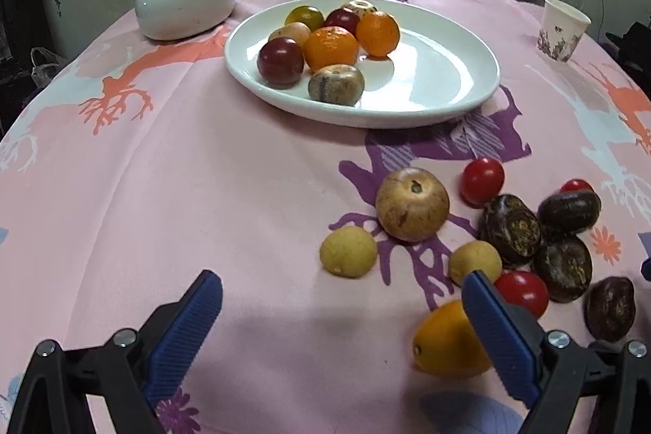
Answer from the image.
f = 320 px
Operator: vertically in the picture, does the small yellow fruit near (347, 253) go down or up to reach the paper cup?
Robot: up
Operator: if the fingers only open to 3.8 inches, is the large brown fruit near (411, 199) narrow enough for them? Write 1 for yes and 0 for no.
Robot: 1
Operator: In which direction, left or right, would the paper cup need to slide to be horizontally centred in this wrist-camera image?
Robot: left
